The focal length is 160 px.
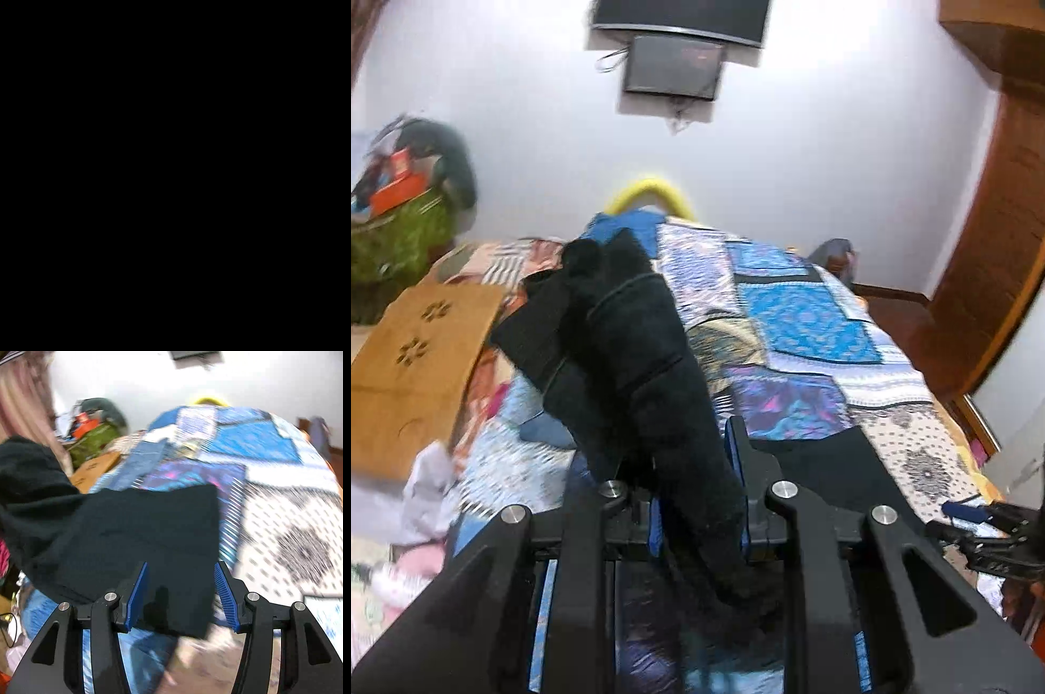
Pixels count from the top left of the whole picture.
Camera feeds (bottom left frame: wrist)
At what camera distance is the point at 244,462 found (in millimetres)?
338

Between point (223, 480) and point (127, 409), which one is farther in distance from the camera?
point (127, 409)

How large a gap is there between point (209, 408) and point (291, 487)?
0.578 meters

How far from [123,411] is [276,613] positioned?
75.38 inches

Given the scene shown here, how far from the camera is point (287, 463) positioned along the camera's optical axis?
0.971 ft

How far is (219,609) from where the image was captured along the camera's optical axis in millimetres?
140

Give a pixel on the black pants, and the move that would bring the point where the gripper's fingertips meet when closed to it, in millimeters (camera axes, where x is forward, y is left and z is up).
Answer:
[143, 536], offset (72, 44, 23)

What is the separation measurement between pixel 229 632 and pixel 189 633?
40mm

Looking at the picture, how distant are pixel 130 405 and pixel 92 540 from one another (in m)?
1.707

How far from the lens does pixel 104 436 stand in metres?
1.423

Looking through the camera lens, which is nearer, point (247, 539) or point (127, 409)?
point (247, 539)

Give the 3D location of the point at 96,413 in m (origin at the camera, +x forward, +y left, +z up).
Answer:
(1.267, 0.782, 1.108)

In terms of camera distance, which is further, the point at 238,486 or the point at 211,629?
the point at 238,486

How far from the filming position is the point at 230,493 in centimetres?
28.1

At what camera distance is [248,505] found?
25.9cm

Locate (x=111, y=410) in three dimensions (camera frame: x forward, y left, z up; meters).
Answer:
(1.303, 0.636, 1.148)

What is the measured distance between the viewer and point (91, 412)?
1.240 metres

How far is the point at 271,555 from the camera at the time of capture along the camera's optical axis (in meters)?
0.189
